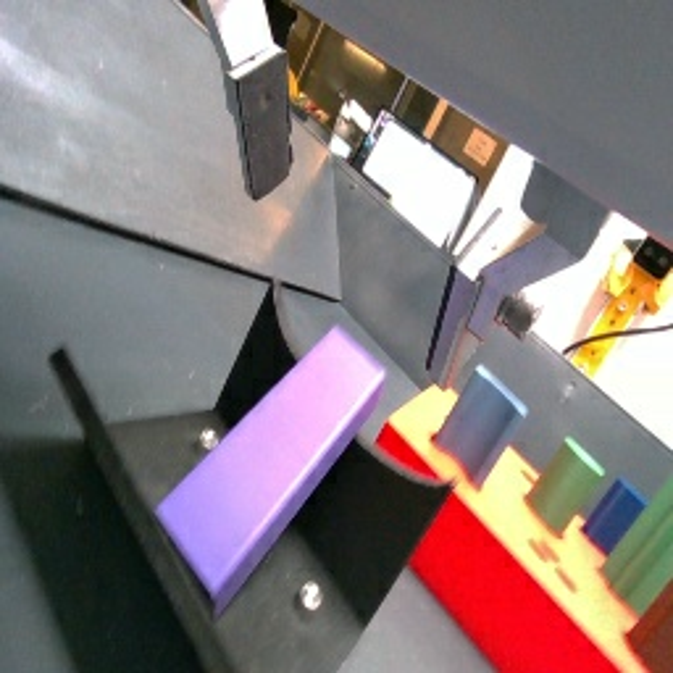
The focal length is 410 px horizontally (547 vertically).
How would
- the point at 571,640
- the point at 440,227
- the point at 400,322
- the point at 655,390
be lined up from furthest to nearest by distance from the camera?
the point at 440,227 > the point at 655,390 > the point at 400,322 > the point at 571,640

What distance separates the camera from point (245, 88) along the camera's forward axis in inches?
5.91

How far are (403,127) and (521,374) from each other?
7.786 feet

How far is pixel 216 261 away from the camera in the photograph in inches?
16.86

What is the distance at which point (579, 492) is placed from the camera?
0.307m

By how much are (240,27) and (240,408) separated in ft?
0.463

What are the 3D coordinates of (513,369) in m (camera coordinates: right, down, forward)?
(0.255, 0.034, 0.563)

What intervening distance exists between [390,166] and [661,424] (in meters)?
1.796

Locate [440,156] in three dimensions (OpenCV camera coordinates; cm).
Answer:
(69.0, -83.7, 253.3)

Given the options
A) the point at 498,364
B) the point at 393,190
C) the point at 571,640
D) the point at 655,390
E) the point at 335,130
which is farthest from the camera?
the point at 335,130

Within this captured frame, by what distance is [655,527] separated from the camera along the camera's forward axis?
11.70 inches

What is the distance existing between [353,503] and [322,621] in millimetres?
40

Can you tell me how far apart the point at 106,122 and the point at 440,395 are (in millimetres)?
348

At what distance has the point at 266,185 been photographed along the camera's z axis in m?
0.181

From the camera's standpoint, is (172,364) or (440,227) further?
(440,227)

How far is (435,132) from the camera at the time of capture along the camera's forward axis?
4414 mm

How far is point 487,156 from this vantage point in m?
4.141

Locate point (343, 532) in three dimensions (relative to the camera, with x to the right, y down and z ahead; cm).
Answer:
(0.7, 7.0, 19.6)

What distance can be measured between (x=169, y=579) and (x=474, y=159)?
180.80 inches

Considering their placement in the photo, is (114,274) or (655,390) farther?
(655,390)

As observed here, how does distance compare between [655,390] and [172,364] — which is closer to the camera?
[172,364]

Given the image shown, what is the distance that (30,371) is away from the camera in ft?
0.597

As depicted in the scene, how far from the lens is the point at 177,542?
0.446 feet
